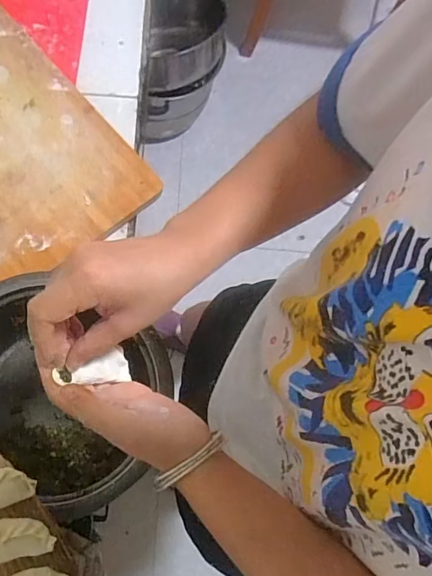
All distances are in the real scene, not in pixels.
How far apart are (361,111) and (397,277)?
141 mm

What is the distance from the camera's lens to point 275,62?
1.784 meters

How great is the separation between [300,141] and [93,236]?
1.098 feet

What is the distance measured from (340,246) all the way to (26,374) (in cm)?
41.8

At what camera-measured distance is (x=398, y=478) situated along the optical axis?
249mm

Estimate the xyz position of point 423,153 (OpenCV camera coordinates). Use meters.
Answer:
(0.102, -0.065, 0.297)

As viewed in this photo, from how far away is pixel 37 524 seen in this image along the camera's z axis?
1.119ft

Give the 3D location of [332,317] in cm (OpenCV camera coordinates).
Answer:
(6.4, 2.2, 30.7)

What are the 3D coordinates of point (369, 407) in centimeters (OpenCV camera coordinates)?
(7.6, 6.6, 26.5)

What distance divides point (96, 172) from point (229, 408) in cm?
39.2

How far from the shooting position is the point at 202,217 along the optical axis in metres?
0.348

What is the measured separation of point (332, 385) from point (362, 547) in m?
0.111

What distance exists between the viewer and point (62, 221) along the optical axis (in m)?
0.635

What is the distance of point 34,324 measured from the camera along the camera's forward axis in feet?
0.926

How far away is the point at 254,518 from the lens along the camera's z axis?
29.9 cm

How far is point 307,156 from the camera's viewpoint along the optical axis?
1.270ft

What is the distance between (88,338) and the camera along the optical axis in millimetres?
319
